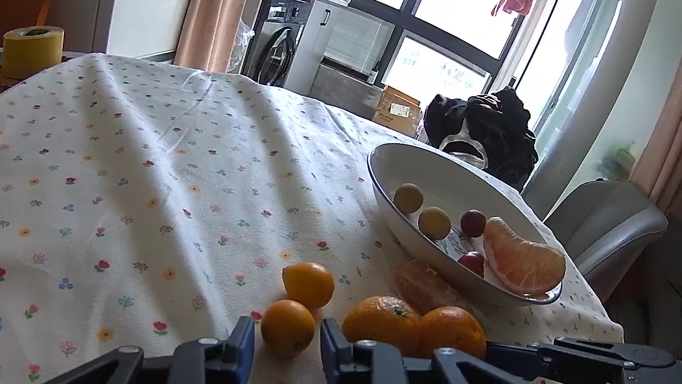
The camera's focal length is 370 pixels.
How much jaw opening does the small orange at (286, 323) require?
[A] 1.0 inches
[B] 1.7 inches
[A]
Do you think the bowl at (452, 186) or the red fruit at (474, 259) is closer to the camera?
[A] the red fruit
[B] the bowl
[A]
Who's farther from the camera here, the small orange at (286, 323) or the yellow tape roll at (33, 49)?
[A] the yellow tape roll
[B] the small orange
[A]
